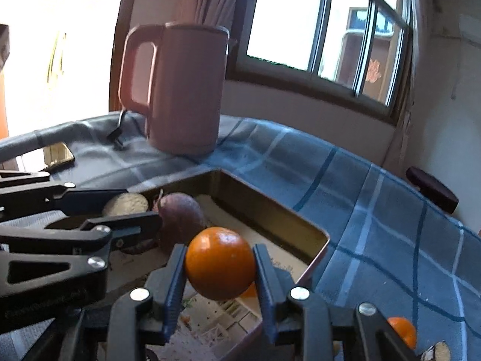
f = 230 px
closest between the stool located at column 413, row 174 and the large orange located at column 219, row 259: The large orange
width of the large orange located at column 219, row 259 in scene: 34 mm
